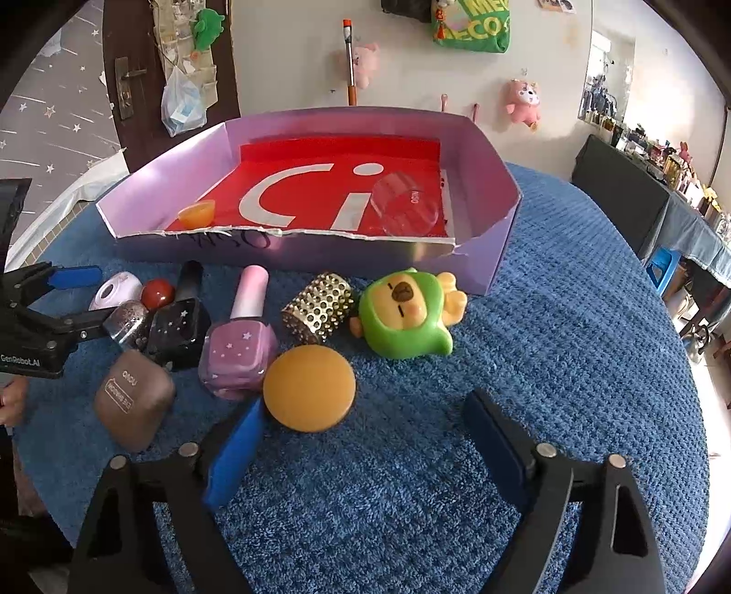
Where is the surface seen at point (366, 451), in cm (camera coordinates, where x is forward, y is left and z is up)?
(10.5, 0.0, -5.5)

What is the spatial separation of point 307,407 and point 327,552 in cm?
6.0

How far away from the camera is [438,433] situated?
0.356 ft

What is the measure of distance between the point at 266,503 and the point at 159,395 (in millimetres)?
71

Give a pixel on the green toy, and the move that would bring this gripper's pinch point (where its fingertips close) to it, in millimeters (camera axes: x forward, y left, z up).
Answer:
[402, 312], offset (-16, -14, 38)

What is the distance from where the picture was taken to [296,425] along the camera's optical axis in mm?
99

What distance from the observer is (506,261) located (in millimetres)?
179

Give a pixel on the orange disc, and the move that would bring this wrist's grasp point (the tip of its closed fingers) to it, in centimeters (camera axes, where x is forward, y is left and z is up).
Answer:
(309, 393), offset (-2.4, 2.3, 0.7)

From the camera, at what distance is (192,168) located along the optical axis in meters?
0.25

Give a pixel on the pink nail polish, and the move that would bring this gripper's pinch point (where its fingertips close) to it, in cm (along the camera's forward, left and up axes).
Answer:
(240, 341), offset (-1.1, 5.8, 2.6)

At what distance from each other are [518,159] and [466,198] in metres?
1.29

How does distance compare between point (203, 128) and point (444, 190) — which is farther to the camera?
point (203, 128)

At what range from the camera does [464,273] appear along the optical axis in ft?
0.47

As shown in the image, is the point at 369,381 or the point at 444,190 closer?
the point at 369,381

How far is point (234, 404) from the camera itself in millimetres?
117

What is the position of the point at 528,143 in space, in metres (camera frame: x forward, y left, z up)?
(1.008, -0.800, 0.856)

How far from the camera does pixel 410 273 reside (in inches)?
4.88

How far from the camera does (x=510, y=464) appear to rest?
68 mm

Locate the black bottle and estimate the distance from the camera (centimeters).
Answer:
(178, 324), 12.4 centimeters

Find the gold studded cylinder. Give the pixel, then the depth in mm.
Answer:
(319,305), 126 mm

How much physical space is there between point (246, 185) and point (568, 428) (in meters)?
0.35
